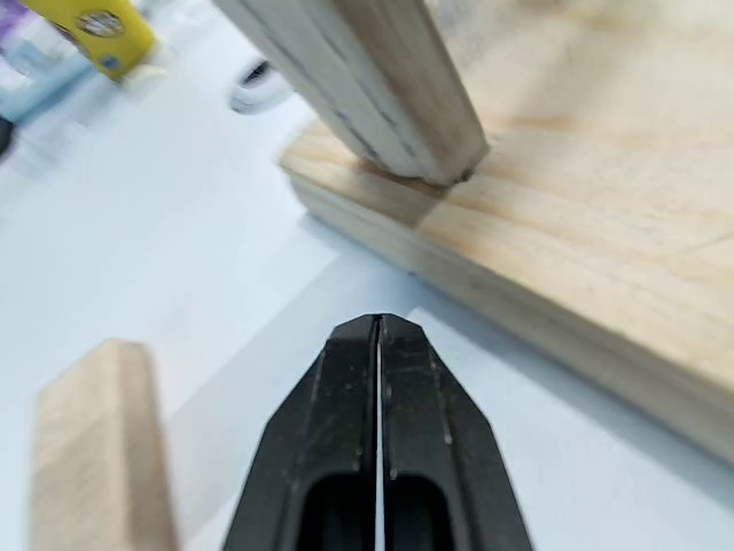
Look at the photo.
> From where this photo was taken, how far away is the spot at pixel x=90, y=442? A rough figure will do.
Around 10 centimetres
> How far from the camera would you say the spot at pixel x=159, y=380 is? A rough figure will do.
Around 13 centimetres
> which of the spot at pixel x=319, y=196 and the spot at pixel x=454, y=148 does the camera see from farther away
The spot at pixel x=319, y=196
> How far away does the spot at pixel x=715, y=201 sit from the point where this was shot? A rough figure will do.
Around 7 centimetres
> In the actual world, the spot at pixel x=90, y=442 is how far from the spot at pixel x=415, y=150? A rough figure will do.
Around 12 centimetres
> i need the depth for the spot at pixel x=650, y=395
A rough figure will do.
Around 7 centimetres
